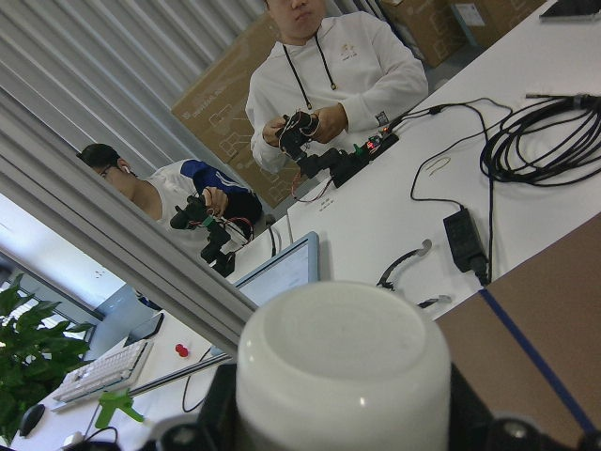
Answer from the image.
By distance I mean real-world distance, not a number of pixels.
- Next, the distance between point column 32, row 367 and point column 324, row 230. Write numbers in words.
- two hundred thirty-six centimetres
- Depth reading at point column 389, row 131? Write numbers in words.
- one hundred twelve centimetres
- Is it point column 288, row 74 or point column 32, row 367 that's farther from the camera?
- point column 32, row 367
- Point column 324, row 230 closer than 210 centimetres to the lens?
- yes
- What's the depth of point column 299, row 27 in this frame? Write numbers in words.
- one hundred thirty-two centimetres
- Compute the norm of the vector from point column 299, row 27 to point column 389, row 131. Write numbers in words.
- forty-seven centimetres
